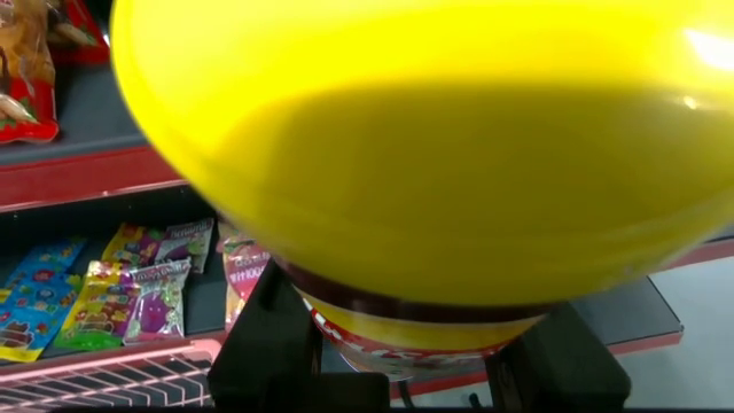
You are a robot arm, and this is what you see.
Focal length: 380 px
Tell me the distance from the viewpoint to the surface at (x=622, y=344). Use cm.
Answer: I'd estimate 97.3 centimetres.
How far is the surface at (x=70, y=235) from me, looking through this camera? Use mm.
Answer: It's roughly 773 millimetres from the lens.
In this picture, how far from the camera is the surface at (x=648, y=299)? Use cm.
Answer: 103.0 centimetres from the camera.
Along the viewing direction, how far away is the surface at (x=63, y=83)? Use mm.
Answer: Somewhere near 402 millimetres.
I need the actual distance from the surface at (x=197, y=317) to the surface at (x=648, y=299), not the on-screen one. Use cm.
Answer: They're about 114.5 centimetres apart.
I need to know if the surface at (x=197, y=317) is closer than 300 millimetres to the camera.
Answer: no
